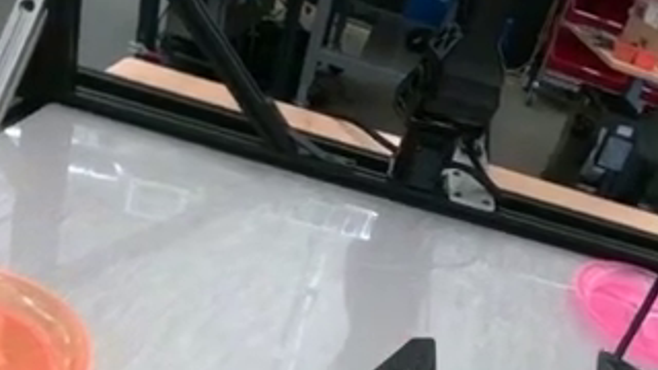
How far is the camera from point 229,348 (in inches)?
16.53

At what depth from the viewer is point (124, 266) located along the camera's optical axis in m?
0.470

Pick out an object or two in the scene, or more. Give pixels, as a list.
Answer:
- pink plate (656, 311)

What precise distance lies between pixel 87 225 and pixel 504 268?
34.4 centimetres

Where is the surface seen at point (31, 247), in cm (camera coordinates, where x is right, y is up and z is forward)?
(-18.9, -4.3, 46.6)

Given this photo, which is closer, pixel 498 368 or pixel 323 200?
pixel 498 368

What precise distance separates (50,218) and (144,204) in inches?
2.72

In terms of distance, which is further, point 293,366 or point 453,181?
point 453,181

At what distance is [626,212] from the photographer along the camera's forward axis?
78.1 cm

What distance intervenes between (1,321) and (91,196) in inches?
6.26

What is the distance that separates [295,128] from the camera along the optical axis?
0.663 metres

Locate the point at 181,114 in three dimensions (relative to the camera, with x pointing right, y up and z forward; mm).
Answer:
(-137, 66, 680)

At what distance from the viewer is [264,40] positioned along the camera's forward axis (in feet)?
9.087

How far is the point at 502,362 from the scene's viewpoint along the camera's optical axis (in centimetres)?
46.7

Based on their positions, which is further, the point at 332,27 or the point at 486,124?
the point at 332,27

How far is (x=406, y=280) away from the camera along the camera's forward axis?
535 millimetres

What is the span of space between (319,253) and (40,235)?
0.195 metres

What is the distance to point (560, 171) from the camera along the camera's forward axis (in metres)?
2.922
